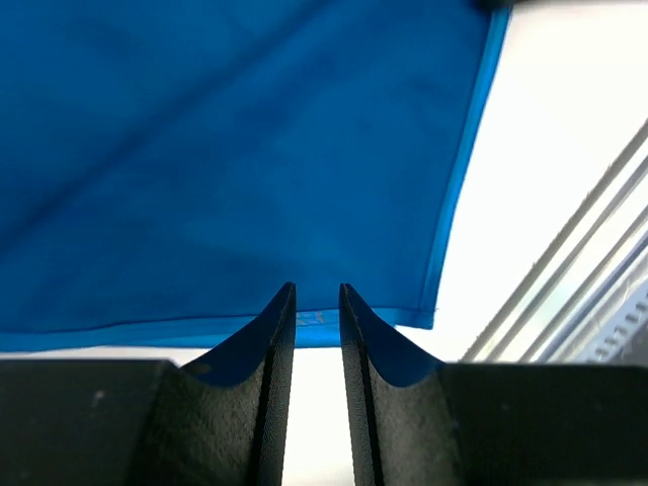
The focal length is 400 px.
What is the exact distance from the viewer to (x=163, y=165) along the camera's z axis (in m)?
0.164

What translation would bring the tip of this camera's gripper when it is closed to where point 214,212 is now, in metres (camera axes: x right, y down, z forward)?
(-0.047, -0.033, 0.030)

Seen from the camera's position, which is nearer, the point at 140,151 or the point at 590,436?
the point at 590,436

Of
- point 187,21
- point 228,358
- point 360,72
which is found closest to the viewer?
point 228,358

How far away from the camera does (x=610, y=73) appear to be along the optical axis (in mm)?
202

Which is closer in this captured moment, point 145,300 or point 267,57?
point 267,57

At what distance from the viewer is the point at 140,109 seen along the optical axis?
153 mm

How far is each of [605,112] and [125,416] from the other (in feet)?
0.858

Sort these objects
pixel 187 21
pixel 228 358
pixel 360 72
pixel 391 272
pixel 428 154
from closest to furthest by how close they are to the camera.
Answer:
1. pixel 228 358
2. pixel 187 21
3. pixel 360 72
4. pixel 428 154
5. pixel 391 272

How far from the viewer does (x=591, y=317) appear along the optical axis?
0.947ft

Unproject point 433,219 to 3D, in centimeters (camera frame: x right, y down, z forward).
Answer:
(5.8, -1.4, 21.3)

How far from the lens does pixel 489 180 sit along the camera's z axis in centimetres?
21.5

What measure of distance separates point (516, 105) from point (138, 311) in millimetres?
210

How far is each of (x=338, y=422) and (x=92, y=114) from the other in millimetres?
234

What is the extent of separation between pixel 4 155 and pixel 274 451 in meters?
0.152

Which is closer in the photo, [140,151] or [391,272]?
[140,151]

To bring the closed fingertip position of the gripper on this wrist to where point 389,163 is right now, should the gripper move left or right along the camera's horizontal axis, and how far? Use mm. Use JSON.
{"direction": "right", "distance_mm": 34}

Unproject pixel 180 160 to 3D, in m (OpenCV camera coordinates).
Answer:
(-0.060, -0.035, 0.165)

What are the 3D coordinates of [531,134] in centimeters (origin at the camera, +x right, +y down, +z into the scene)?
(10.9, -5.9, 20.8)

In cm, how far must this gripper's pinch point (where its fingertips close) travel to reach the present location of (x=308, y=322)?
6.4

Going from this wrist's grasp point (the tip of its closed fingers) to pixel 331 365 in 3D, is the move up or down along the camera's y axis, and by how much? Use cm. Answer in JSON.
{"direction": "down", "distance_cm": 5.7}

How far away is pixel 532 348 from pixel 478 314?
67mm

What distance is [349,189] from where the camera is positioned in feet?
0.633

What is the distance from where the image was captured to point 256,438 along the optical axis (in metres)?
0.061

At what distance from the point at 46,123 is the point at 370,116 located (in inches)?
5.10

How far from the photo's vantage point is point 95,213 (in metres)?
0.166

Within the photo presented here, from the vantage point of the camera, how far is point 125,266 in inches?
6.95
